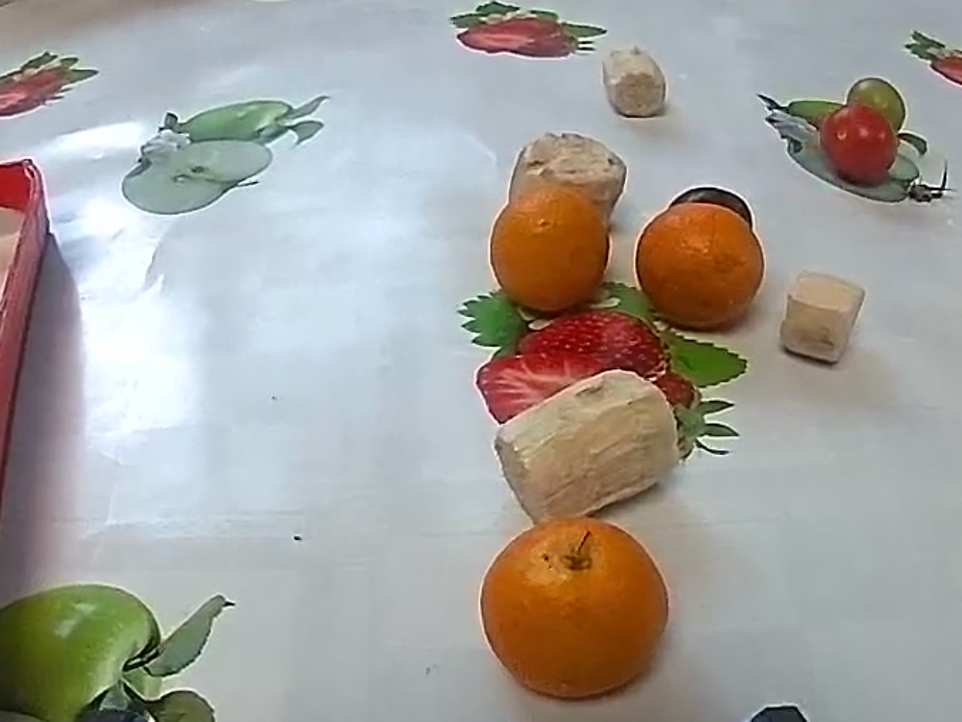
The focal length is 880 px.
How wide do my fingers need to spread to hold the orange located at (573, 594), in meters? Just the number. 0.034
What is the true 3D distance from the tomato located at (857, 139) to the orange located at (573, 594), in meters? Just the number. 0.239
Along the viewing direction, how far away is the orange located at (573, 594), in meters? Just the number. 0.156
Estimate the distance between the camera and the tomato located at (857, 139). I need it in meters. Just the number. 0.286
